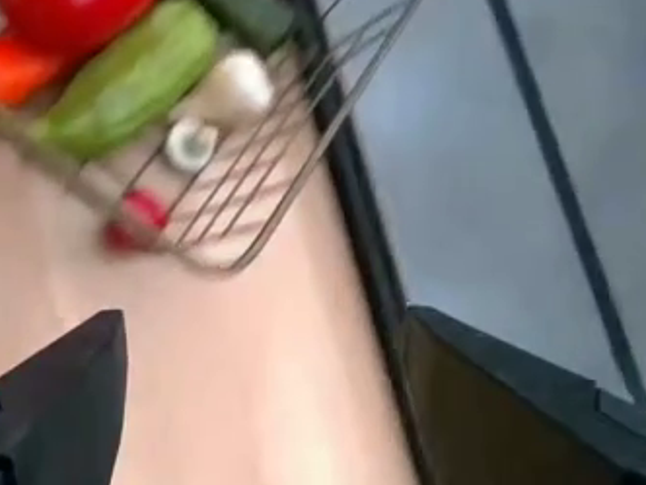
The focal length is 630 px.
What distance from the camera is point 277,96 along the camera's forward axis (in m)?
0.433

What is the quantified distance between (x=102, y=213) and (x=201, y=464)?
0.156 meters

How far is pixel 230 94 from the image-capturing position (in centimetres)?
38.2

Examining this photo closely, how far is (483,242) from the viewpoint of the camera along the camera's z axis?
60.66 inches

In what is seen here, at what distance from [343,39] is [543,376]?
16.38 inches

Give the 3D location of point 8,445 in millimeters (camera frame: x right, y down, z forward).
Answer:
(-31, 20, 58)

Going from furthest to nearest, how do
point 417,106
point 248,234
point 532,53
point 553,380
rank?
point 532,53
point 417,106
point 248,234
point 553,380

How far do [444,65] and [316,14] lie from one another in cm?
123.4

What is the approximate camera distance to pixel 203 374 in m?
0.367

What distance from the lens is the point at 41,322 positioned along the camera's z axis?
327 millimetres

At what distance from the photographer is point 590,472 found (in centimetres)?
6.8

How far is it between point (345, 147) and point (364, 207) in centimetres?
4.3

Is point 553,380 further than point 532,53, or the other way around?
point 532,53

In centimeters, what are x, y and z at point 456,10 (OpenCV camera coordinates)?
(33.1, -59.2, 169.1)

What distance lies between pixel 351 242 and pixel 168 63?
0.170 meters

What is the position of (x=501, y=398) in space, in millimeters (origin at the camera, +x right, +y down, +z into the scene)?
(21, 19, 82)

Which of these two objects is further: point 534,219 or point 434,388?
point 534,219

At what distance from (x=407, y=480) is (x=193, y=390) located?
0.506 ft

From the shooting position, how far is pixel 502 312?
1.521m

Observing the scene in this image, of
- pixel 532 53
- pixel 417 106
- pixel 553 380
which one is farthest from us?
pixel 532 53

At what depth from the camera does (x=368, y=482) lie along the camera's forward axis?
0.407 metres

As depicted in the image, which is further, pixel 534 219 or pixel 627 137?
pixel 627 137

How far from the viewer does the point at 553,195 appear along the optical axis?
1688 millimetres
